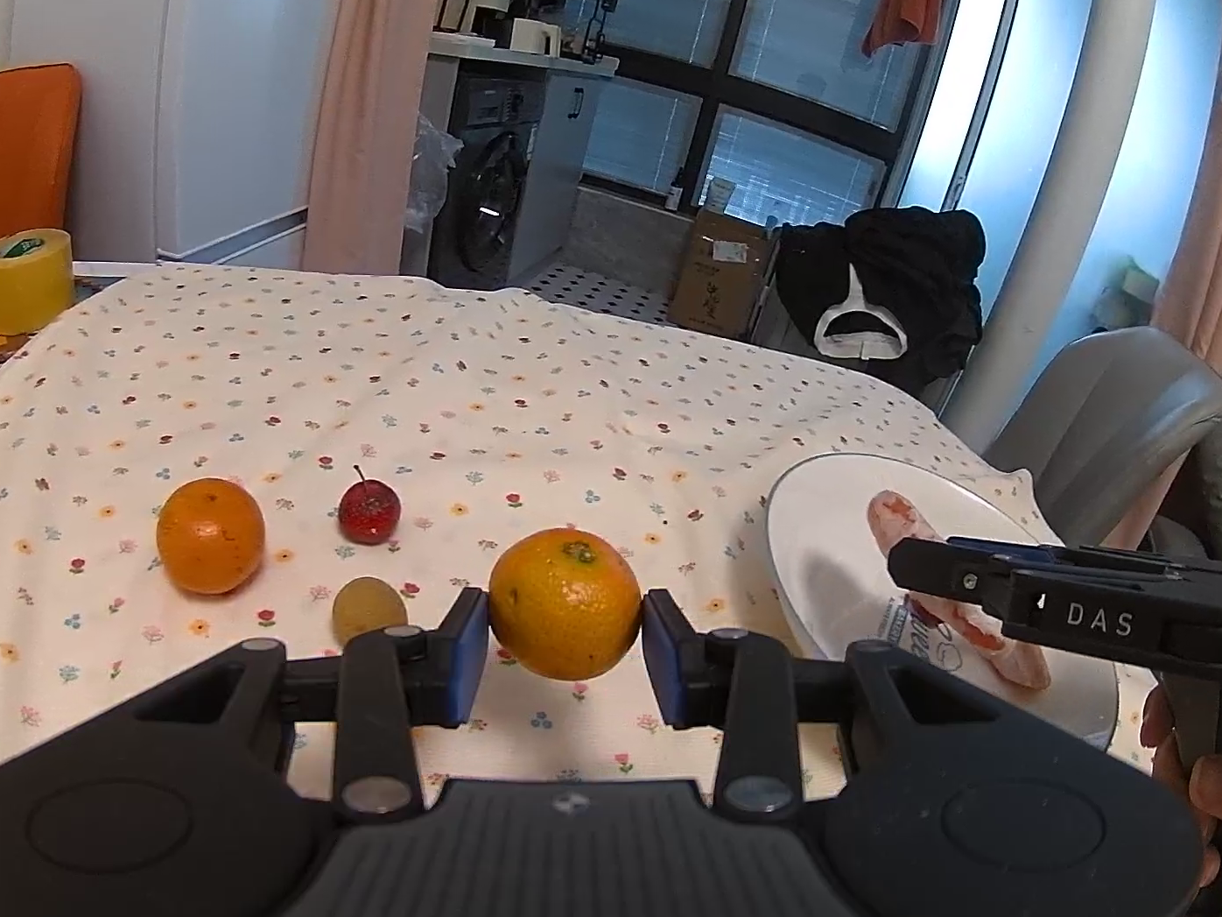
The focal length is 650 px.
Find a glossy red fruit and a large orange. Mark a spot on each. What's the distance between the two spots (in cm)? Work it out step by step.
Glossy red fruit: pixel (368, 514), depth ≈ 24.8 cm
Large orange: pixel (563, 597), depth ≈ 14.2 cm
Difference in the image plane ≈ 7.8 cm
Depth difference = 24.8 − 14.2 = 10.6 cm
Straight-line distance = √(difference in the image plane² + depth difference²) = √(7.8² + 10.6²) = 13.2 cm
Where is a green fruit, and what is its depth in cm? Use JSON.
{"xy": [368, 605], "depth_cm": 20.4}
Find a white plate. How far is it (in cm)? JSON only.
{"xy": [839, 597], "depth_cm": 27.9}
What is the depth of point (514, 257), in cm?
222.9
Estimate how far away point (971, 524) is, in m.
0.318
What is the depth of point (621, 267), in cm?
275.7
